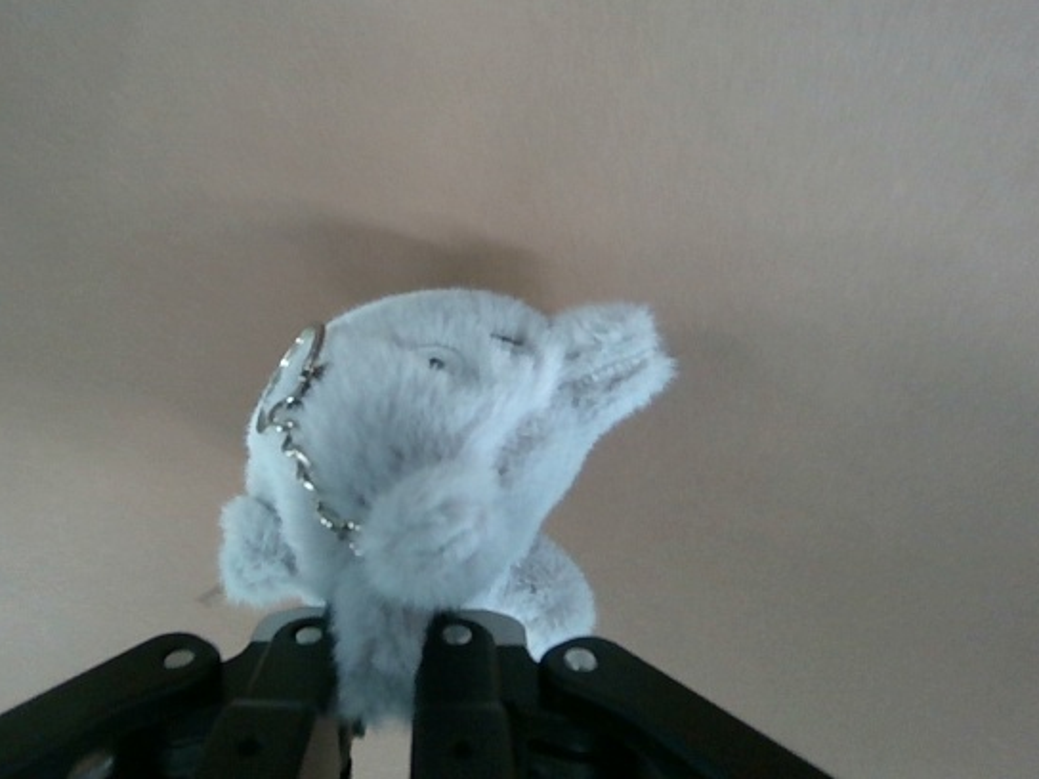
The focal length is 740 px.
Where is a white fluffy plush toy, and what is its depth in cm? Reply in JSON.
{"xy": [426, 424], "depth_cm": 13.5}
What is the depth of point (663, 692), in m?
0.103
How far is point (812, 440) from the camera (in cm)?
21.3
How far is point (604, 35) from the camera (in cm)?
18.1
